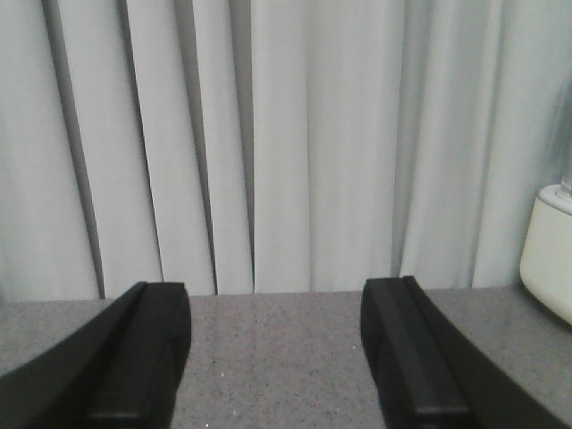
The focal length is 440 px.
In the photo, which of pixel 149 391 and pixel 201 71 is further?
pixel 201 71

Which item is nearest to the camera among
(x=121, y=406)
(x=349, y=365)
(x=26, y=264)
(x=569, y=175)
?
(x=121, y=406)

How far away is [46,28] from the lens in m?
0.60

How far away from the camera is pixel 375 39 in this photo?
601 mm

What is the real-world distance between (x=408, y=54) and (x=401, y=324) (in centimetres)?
61.3

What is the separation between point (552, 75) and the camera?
624 mm

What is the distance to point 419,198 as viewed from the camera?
67.5 cm

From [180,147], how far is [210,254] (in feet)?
0.57

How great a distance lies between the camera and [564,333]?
2.002 ft

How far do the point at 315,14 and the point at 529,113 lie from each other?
0.34 m

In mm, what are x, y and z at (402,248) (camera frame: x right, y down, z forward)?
(207, 84, 716)

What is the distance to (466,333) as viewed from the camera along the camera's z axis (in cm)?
61.5

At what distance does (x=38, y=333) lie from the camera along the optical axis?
63.2 cm

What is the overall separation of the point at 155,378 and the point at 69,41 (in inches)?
24.30

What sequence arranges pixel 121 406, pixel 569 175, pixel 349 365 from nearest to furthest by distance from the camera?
pixel 121 406 < pixel 349 365 < pixel 569 175

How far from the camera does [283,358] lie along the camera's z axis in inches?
22.59

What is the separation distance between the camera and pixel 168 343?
0.290 ft

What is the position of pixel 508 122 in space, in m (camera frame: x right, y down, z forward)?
(0.342, -0.109, 0.654)

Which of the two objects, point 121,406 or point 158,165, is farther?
point 158,165

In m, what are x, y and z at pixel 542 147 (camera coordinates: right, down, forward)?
(0.390, -0.073, 0.651)

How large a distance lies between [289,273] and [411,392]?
645 millimetres

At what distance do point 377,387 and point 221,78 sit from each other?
554 mm

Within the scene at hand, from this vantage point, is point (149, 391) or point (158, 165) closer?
point (149, 391)
